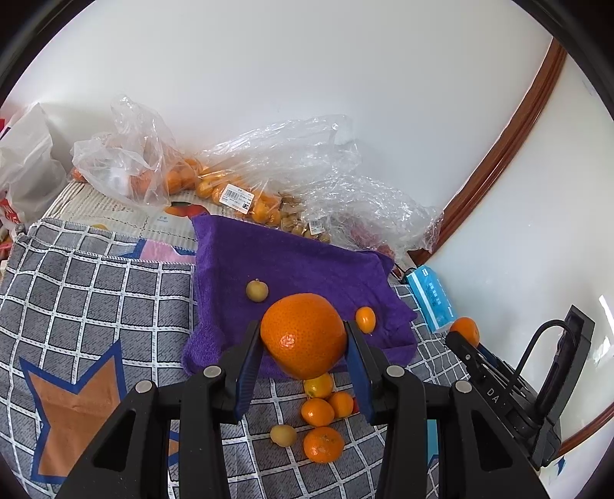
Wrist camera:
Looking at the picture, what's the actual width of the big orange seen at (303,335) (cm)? 3.4 cm
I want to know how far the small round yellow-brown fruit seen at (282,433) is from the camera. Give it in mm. 183 mm
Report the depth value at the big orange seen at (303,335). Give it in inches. 3.7 in
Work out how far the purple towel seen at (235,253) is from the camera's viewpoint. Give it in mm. 317 mm
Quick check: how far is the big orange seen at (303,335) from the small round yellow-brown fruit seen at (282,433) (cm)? 16.0 cm
